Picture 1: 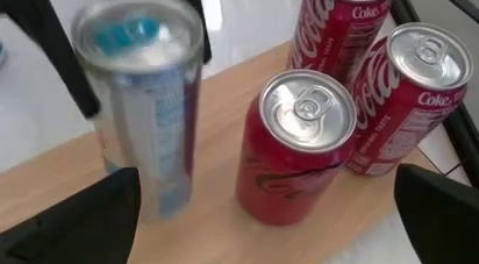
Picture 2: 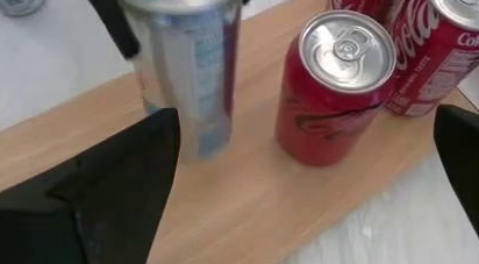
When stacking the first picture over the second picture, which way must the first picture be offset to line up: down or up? Up.
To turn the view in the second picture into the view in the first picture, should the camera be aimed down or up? Up.
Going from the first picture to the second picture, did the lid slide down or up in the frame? Up.
